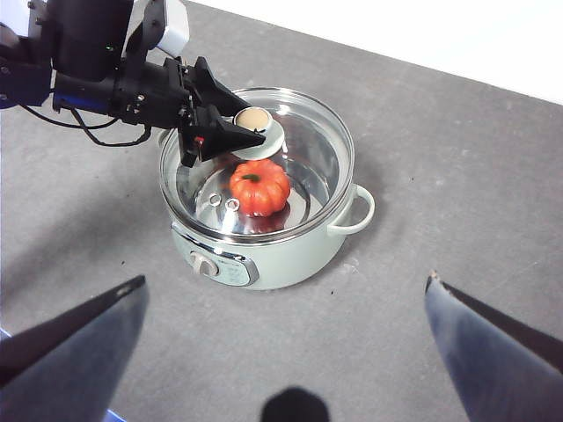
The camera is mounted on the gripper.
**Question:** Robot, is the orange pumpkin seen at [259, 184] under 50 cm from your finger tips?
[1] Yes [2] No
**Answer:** [1]

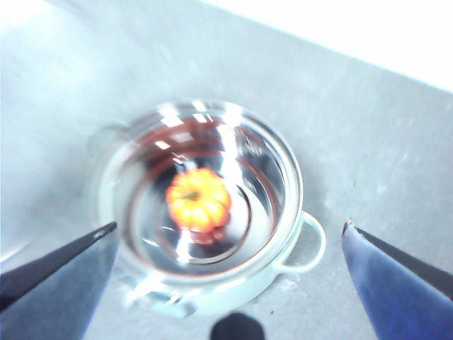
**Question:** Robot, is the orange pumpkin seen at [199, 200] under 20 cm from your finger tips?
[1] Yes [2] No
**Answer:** [2]

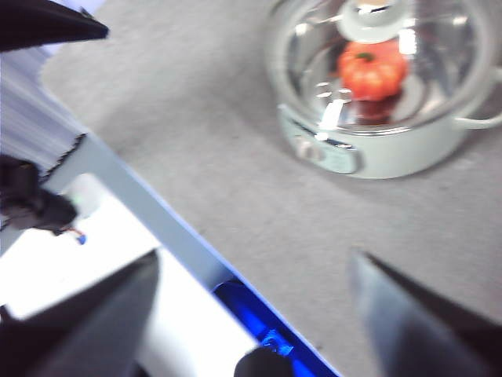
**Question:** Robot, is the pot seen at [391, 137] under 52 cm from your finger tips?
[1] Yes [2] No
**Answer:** [1]

